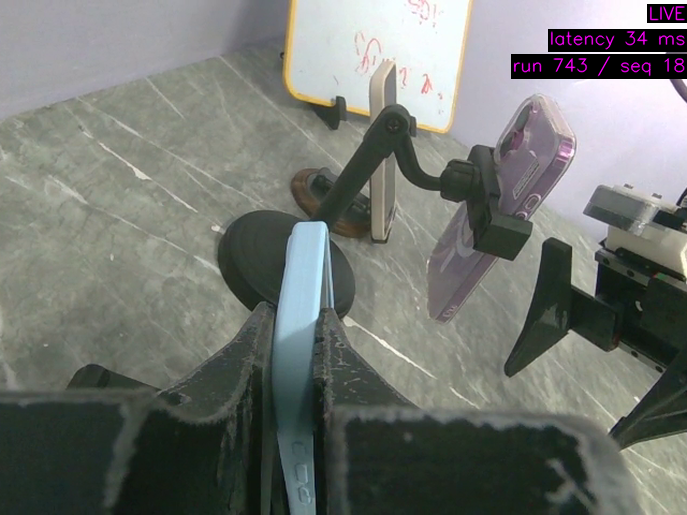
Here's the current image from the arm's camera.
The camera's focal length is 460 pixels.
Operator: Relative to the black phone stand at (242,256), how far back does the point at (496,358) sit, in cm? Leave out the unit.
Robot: 11.5
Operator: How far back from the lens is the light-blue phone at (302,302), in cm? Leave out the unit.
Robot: 13.2
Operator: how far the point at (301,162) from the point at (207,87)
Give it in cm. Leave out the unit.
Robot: 13.2
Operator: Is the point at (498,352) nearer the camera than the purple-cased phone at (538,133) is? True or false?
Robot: false
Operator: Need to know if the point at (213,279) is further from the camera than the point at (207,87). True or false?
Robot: false
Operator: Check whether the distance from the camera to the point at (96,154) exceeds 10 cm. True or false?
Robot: true
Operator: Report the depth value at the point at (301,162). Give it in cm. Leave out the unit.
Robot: 49.4
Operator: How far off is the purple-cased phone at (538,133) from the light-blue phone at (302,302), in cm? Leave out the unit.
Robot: 18.9
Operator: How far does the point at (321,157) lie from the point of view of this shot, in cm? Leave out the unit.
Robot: 52.6
